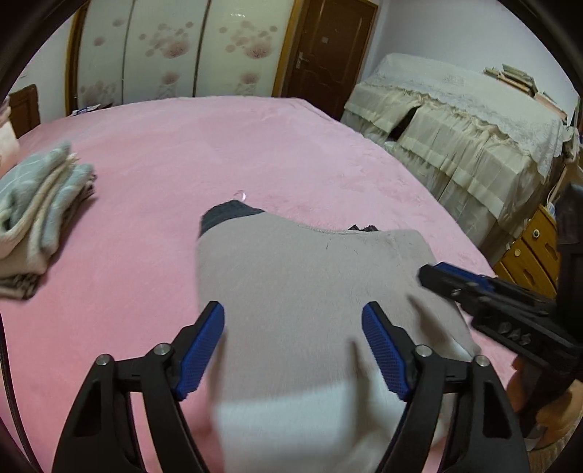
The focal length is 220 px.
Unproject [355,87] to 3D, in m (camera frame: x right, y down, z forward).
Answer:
(0.543, -1.322, 1.467)

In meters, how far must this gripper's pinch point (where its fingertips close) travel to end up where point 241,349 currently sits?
0.048

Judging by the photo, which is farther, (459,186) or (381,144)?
(381,144)

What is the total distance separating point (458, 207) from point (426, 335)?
0.962 m

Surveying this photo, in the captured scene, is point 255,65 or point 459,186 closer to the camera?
point 459,186

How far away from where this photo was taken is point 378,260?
0.213 m

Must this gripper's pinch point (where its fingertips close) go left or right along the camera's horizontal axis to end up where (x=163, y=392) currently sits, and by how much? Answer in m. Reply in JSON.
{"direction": "left", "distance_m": 0.038}

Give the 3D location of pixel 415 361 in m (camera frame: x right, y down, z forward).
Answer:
(0.046, 0.042, 0.065)

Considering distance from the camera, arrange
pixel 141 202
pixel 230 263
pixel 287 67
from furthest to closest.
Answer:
pixel 287 67, pixel 141 202, pixel 230 263

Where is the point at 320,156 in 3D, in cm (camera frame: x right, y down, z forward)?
(7.1, -21.4, 49.8)

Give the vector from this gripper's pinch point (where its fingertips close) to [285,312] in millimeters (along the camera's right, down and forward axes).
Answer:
(-3, 14, 29)

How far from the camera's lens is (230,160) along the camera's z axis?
1.351 feet

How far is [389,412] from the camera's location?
0.104 meters

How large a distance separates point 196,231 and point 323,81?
110.33 inches

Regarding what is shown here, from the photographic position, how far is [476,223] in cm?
72.4

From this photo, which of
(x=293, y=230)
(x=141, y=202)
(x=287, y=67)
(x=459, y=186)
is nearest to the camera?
(x=293, y=230)

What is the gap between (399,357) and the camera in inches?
2.72

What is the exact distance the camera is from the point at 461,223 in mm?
803

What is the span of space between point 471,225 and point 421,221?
0.658 meters

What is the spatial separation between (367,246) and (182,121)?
0.729 meters

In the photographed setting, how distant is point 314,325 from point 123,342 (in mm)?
170

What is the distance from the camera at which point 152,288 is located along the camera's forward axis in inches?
7.61

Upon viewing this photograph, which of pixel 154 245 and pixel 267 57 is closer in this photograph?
pixel 154 245

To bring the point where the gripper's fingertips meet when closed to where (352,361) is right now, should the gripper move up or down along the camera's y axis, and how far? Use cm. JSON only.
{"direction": "down", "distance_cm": 4.3}

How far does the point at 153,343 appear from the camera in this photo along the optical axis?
15.6cm

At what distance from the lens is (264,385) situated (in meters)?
0.120

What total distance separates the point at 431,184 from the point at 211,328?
116.4cm
